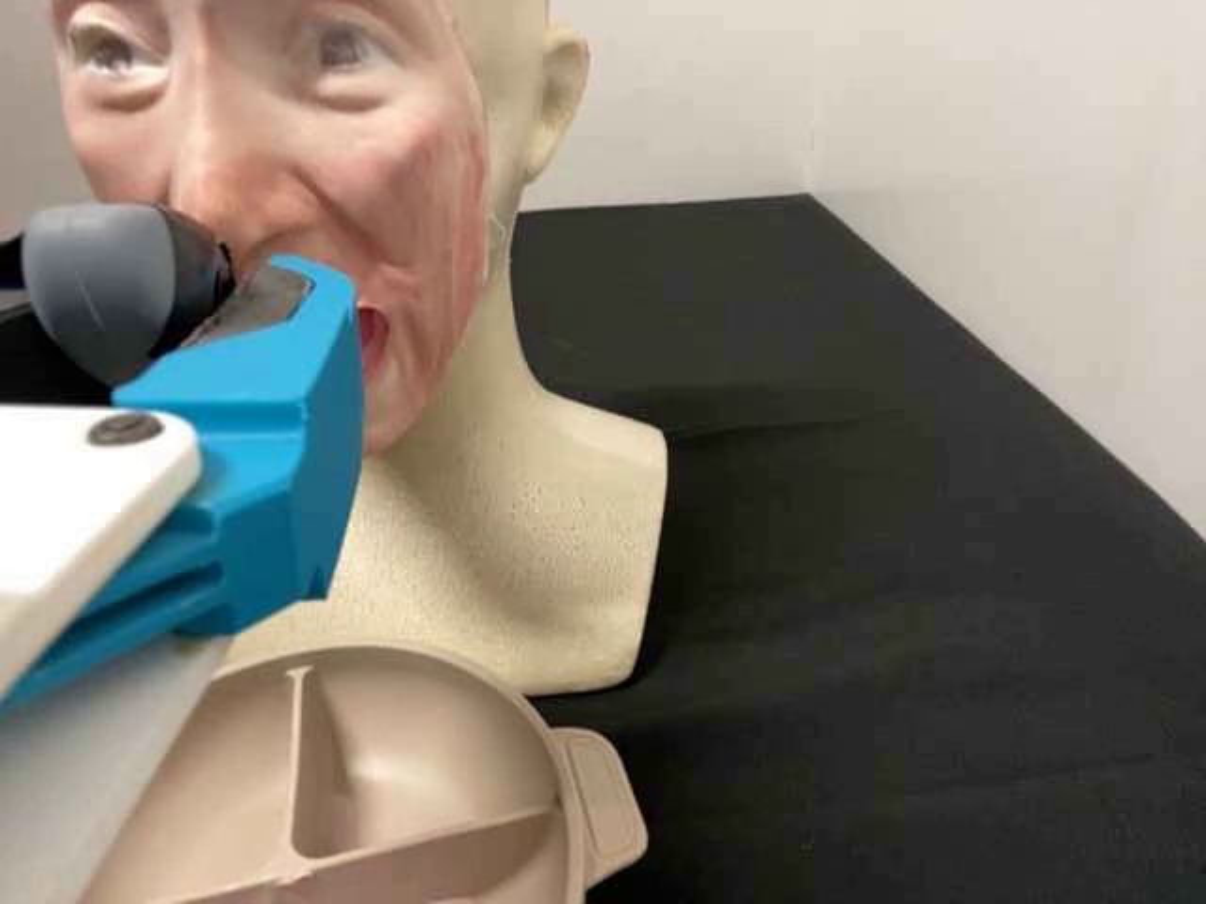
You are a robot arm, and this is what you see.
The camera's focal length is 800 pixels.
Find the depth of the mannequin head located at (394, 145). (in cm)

20.5 cm

